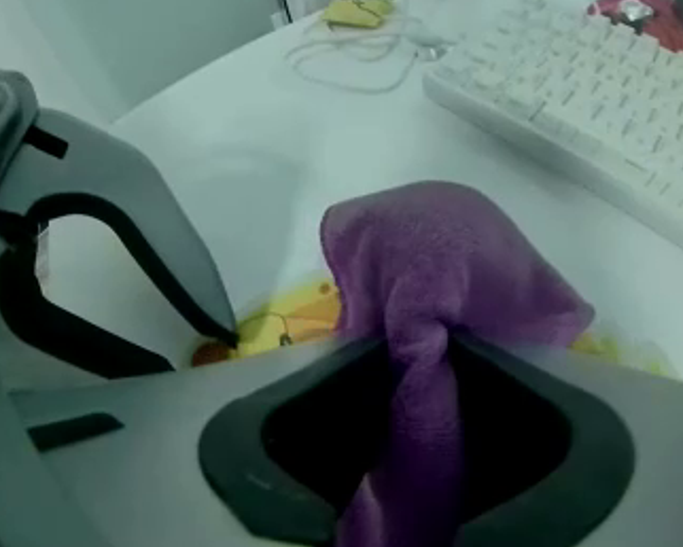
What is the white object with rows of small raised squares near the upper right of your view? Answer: It is a white computer keyboard.
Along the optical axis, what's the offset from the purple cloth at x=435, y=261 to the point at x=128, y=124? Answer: 6.3 inches
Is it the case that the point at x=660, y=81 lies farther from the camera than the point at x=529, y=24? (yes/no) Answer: No
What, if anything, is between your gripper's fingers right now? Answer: A purple cloth is between my gripper's fingers.
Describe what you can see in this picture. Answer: A gripper with dark-edged fingers holds a purple cloth above a white table, with a yellow patterned item beneath it and a white keyboard and a pale cable farther back.
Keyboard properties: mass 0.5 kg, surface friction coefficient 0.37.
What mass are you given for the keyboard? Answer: The keyboard's mass is given as 0.5 kg.
